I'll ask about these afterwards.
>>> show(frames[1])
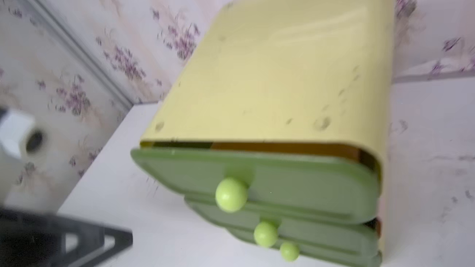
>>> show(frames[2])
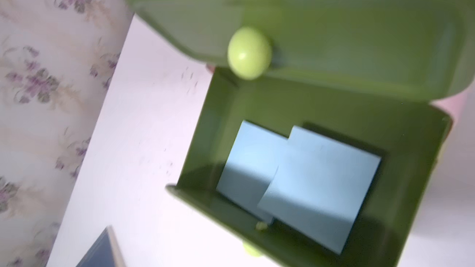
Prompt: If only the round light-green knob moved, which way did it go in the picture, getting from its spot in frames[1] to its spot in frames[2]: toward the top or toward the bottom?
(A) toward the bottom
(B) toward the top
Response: B

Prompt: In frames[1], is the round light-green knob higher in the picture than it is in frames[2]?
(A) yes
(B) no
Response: B

